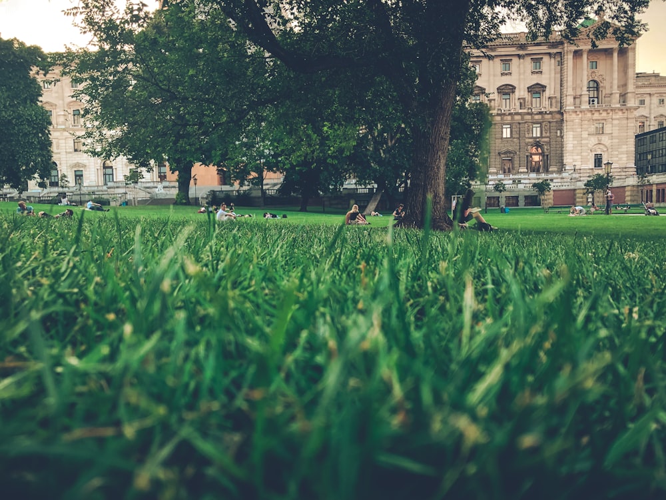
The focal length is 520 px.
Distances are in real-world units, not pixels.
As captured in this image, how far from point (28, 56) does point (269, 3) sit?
39933mm

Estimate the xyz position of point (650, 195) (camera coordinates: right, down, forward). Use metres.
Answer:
(45.69, -7.81, 75.38)

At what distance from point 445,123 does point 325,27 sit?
4.49m

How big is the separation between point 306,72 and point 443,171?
4.80m

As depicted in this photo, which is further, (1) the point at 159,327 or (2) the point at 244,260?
(2) the point at 244,260

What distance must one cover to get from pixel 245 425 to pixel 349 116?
17035mm

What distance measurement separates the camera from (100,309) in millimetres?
1402

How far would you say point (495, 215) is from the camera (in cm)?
4303

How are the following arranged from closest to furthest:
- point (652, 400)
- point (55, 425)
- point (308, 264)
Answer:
point (55, 425)
point (652, 400)
point (308, 264)

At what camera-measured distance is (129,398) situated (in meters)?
0.63

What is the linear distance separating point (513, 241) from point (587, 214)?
4045cm

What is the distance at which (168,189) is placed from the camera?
68.5 m

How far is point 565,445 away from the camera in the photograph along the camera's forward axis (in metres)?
0.63

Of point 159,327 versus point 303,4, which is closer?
point 159,327

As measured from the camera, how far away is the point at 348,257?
280 cm

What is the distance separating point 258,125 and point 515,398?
59.1 feet

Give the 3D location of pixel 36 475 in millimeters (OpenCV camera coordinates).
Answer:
(-348, 265, 616)

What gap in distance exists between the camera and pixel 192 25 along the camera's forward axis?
17.0 meters

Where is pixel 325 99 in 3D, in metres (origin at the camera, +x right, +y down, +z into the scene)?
(-0.24, -4.73, 16.41)

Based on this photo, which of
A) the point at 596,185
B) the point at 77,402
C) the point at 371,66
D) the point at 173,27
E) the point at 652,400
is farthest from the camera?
the point at 596,185

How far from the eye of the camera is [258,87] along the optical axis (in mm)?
16281

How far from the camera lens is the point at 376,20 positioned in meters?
13.6

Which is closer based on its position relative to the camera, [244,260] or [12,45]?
[244,260]
